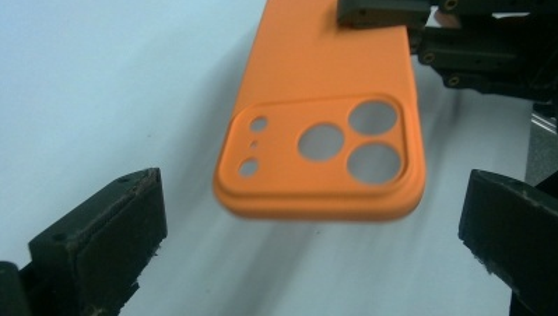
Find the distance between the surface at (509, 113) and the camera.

10.6 inches

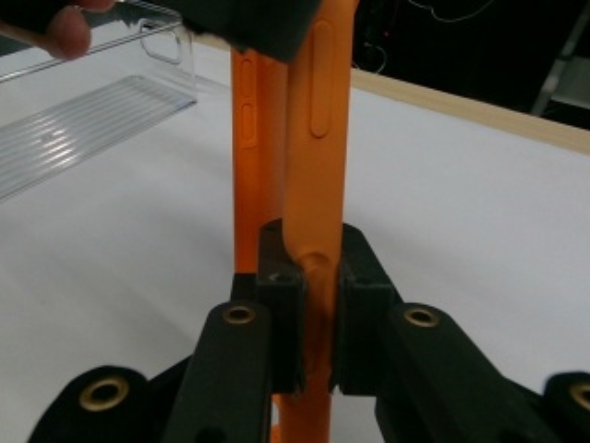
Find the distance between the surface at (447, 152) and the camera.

12.6 inches

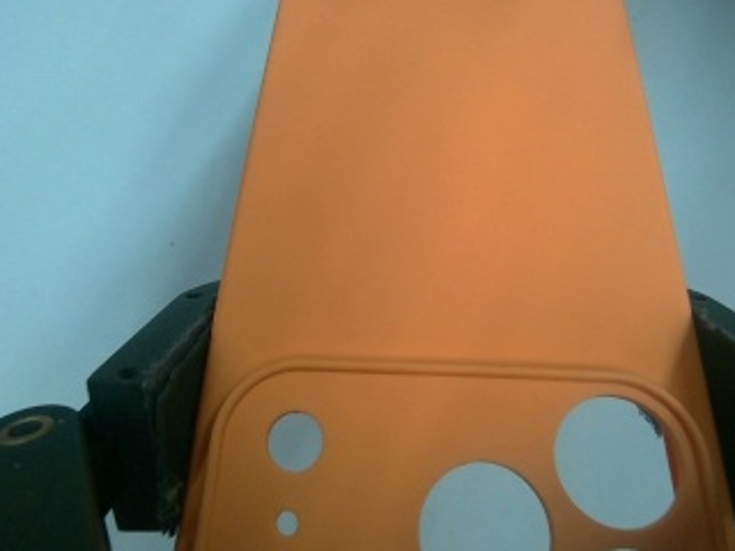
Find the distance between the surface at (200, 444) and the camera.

2.8 inches

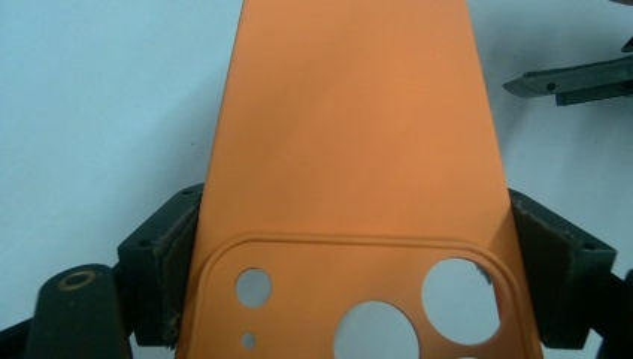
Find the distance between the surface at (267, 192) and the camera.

2.9 inches

